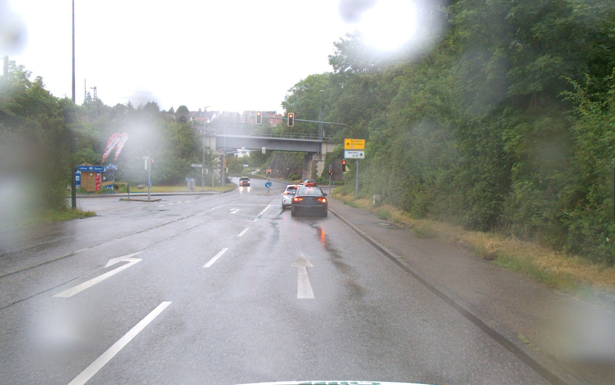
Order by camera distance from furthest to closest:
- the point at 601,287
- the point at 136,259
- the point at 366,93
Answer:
the point at 366,93 > the point at 136,259 > the point at 601,287

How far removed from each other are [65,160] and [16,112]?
3165mm

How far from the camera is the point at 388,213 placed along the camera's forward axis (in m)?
24.5

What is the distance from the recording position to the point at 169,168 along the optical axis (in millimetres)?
78864

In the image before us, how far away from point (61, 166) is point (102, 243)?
1185 centimetres

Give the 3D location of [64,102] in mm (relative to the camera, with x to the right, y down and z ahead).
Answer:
(-10608, -3530, 22152)

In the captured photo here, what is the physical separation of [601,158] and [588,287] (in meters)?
2.60

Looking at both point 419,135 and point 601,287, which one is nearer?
point 601,287

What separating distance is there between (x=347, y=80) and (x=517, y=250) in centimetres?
4346

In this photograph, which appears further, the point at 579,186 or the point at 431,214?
the point at 431,214

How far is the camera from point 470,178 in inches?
606

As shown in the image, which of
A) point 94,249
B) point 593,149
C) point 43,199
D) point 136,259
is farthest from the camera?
point 43,199

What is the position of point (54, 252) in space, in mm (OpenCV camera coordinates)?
(-5711, 1329, 11449)

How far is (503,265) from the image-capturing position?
422 inches

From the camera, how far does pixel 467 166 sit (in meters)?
16.5

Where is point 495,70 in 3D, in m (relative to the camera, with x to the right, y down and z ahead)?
(4.51, -2.78, 12.75)

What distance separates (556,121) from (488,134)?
239 cm

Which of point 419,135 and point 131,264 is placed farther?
point 419,135

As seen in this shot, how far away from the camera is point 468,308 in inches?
254

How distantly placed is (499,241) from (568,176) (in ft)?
9.02

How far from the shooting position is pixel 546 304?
6917 mm

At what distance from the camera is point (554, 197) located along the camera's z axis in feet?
37.4

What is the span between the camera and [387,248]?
12.3 meters
